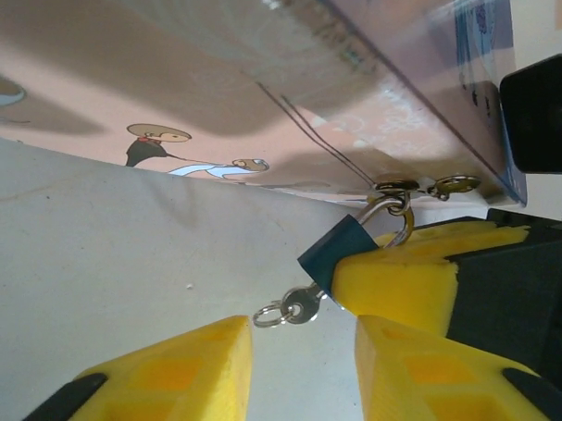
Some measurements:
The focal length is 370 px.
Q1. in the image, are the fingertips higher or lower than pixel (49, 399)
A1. Higher.

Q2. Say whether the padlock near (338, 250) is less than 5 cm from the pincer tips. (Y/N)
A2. Y.

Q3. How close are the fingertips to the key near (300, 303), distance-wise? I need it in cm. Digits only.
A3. 3.6

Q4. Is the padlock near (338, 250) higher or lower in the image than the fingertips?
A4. Higher.

